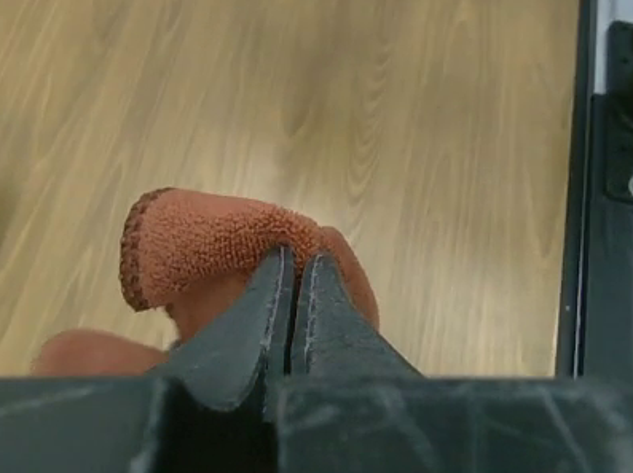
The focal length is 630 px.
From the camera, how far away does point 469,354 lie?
0.505m

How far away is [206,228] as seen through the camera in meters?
0.142

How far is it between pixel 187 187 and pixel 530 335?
31.5 centimetres

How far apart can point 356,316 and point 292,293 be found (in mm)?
17

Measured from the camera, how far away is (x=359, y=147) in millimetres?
565

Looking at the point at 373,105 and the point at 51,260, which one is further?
the point at 373,105

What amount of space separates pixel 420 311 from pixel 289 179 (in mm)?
160

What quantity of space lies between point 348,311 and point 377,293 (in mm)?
420

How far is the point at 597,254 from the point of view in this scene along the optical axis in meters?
0.535

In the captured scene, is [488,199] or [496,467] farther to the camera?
[488,199]

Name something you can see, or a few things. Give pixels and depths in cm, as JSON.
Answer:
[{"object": "towel", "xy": [203, 244], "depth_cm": 14.1}]

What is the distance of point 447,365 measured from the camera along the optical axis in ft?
1.647

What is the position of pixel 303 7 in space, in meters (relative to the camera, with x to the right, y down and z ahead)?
(-0.013, -0.233, 0.618)

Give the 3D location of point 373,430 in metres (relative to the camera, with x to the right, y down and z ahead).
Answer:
(0.003, 0.010, 0.033)

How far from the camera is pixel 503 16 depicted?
622 mm

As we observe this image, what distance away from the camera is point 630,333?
51.2 cm

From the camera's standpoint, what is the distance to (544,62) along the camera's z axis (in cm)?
60.4

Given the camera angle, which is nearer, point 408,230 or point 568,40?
point 408,230
